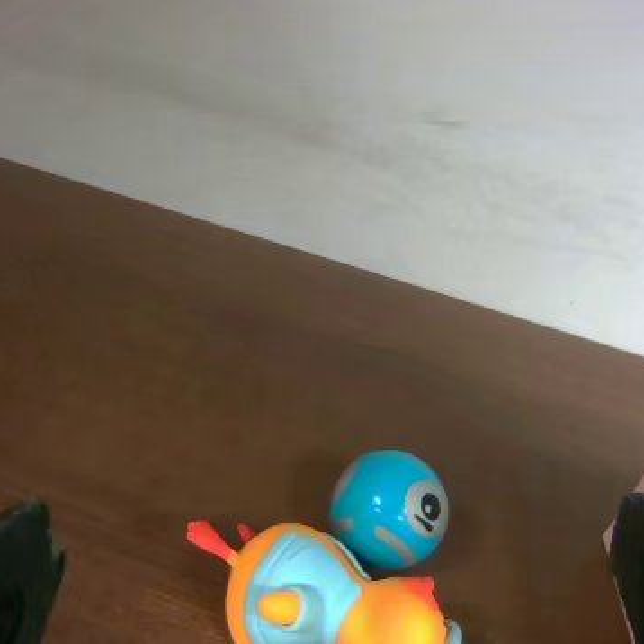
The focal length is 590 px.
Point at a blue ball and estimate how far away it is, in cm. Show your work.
Location: (389, 499)
Edges: (338, 482), (441, 534)
Size in pixels = sqrt((441 - 338)^2 + (534 - 482)^2) = 115 px
Actual size: about 5.4 cm
Depth = focal length * actual size / size in pixels = 590 * 5.4 / 115 = 27.7 cm
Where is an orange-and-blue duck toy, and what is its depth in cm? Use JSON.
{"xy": [306, 599], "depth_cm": 22.0}
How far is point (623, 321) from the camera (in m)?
0.598
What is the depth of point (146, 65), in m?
0.600
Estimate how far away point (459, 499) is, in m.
0.358
